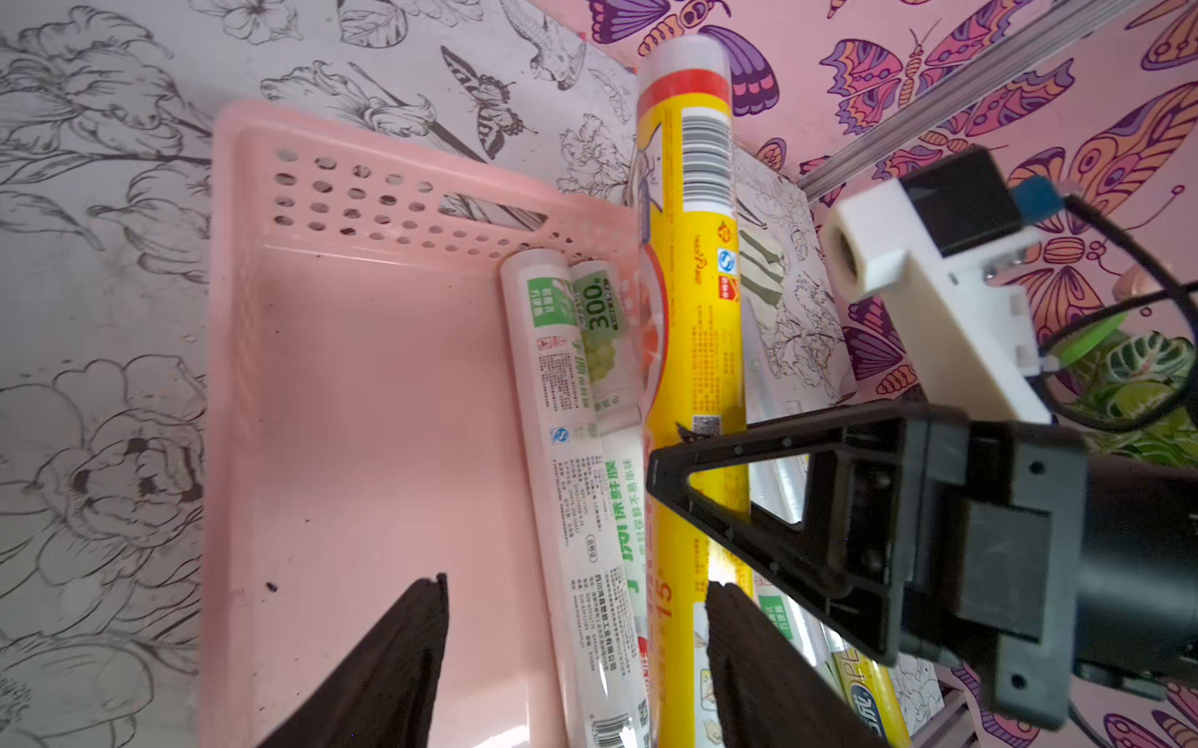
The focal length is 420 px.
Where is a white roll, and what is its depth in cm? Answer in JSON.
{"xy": [596, 652], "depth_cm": 23.0}
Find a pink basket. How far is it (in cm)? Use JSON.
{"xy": [368, 481], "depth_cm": 22.4}
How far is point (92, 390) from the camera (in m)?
0.177
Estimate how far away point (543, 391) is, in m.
0.261
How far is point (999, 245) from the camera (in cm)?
12.1
